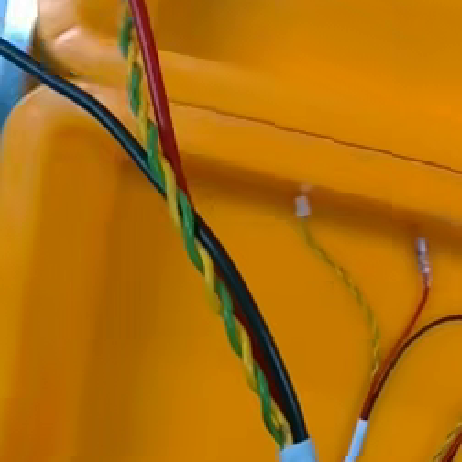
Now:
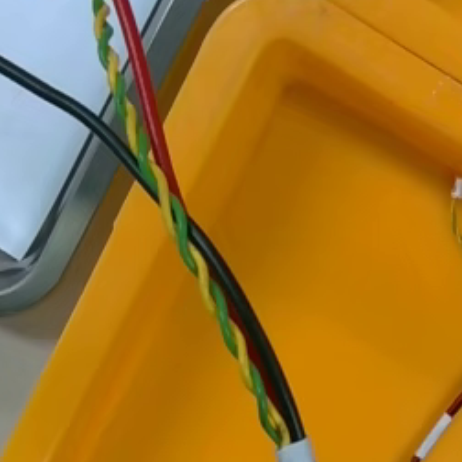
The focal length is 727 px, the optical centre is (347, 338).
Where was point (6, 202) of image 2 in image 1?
out of view
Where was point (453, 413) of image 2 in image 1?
[367, 416]
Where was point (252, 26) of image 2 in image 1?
[33, 124]
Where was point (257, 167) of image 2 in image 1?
[119, 243]
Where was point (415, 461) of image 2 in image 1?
out of view
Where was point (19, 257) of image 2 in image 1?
out of view
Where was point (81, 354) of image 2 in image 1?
out of view
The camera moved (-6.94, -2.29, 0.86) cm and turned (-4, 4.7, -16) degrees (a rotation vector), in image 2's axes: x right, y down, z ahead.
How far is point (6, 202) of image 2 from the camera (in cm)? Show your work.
In image 1: out of view, so can't triangulate
Depth ~ 29.3 cm
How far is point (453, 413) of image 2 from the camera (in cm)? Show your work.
In image 1: (367, 416)
Lens distortion: small
Without the rotation = (367, 416) rotated by (4, -4.7, 16) degrees = (293, 360)
Shift in x = 293 - 453 = -160 px
Pixels from centre = 293 - 347 = -54 px
Depth = (focal length * move right - pixels from centre * move ahead) / shift = (727 * (-6.94) - (-54) * 0.86) / (-160) = (-5045.38 - (-46.44)) / (-160) = -4998.94 / (-160) = 31.2 cm
